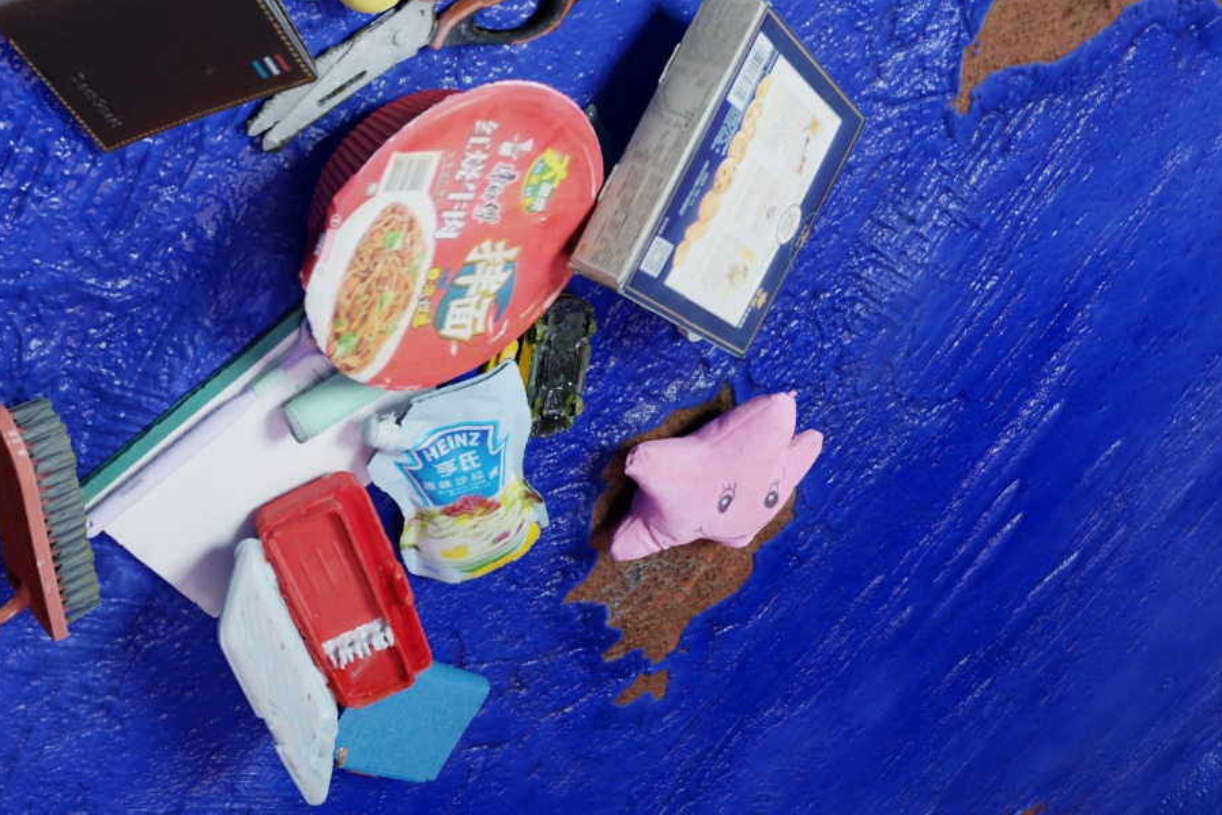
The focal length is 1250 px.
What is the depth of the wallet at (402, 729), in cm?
95.8
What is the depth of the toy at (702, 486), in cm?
95.0
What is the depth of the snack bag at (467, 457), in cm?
83.2
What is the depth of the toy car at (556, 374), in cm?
83.5
